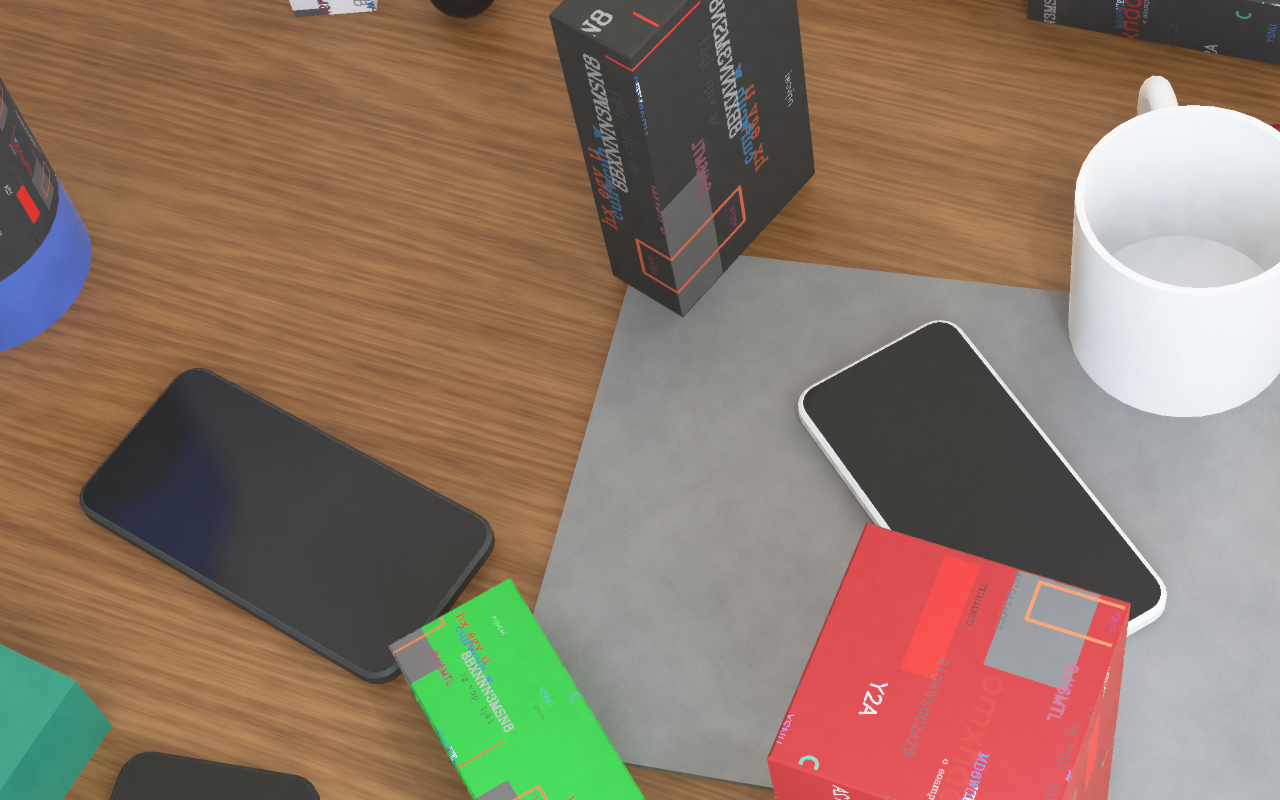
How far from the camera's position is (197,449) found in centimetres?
87.6

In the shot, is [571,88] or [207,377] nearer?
[571,88]

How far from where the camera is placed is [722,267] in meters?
0.891

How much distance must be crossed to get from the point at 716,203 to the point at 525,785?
0.809 ft

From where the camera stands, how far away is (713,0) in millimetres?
779

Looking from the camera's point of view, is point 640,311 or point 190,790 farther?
point 640,311

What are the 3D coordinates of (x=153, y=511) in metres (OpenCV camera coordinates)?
(-0.191, 0.044, 0.863)

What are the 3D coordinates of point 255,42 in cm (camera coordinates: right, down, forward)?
(-17.6, -16.3, 100.3)

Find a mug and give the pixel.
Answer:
[1179,231]

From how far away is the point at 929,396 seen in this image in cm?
84.1

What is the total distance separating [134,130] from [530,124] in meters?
0.181

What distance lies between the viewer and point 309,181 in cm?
95.4

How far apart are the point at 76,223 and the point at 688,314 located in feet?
0.877

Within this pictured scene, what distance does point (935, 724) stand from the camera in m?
0.558

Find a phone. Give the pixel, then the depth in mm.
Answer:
(287, 522), 852 mm

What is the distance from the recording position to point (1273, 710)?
76.4 cm

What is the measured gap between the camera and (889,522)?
0.814 meters

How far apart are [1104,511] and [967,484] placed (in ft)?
0.167

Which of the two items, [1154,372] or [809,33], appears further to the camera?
[809,33]
